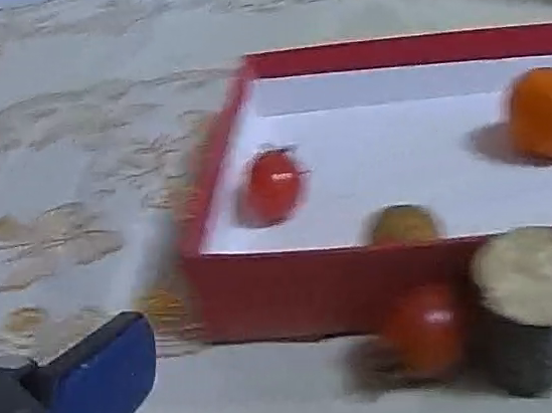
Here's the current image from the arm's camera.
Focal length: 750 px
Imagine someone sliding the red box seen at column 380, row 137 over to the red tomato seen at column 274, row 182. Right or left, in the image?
left
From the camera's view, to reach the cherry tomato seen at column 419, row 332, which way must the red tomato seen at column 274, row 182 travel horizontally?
right
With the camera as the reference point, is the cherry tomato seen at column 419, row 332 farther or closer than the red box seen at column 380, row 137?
closer
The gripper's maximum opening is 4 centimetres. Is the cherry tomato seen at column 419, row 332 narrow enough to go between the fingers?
yep
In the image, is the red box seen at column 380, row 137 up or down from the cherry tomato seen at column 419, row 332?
up
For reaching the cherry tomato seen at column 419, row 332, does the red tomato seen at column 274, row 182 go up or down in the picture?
down
